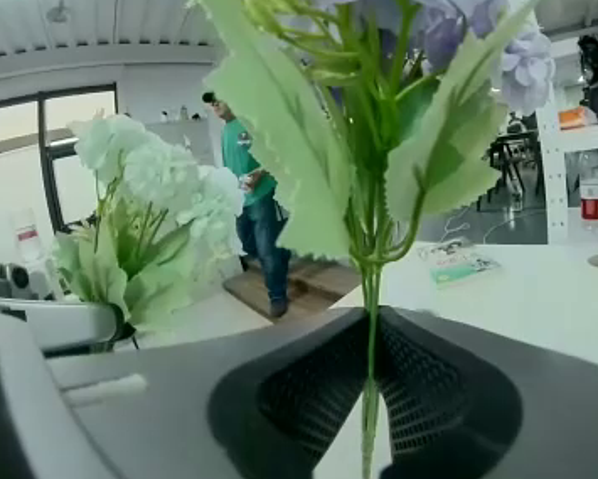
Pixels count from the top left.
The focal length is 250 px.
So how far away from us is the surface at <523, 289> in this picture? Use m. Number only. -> 0.36
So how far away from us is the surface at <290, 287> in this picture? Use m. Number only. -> 2.34
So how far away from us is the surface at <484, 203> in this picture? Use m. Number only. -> 2.17
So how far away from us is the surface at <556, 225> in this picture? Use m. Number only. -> 0.41
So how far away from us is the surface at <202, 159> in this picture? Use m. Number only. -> 2.72
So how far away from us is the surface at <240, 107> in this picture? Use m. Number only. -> 0.09
